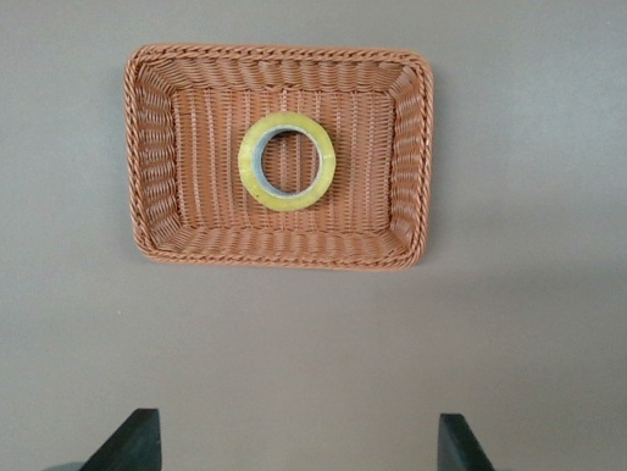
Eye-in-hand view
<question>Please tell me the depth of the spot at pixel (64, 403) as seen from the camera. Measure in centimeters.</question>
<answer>66.7 cm.</answer>
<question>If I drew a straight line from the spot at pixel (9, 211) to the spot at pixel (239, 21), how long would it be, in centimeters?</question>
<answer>38.7 cm.</answer>
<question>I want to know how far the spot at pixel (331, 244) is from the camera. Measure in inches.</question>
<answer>23.3 in.</answer>
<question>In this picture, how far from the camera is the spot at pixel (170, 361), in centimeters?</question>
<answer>64.9 cm.</answer>
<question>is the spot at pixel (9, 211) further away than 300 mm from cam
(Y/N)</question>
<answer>Y.</answer>
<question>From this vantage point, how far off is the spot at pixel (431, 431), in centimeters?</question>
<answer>64.1 cm.</answer>
